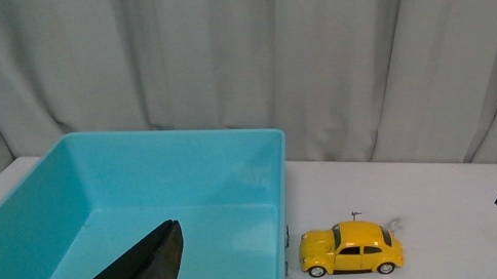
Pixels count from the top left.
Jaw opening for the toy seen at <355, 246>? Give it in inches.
1.9 inches

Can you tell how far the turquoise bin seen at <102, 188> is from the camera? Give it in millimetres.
Roughly 475 millimetres.

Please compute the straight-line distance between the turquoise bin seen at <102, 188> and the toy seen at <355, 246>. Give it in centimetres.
The distance is about 30.0 centimetres.

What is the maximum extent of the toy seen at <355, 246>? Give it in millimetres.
It measures roughly 101 millimetres.

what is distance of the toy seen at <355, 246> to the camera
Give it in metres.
Somewhere near 0.395 metres.

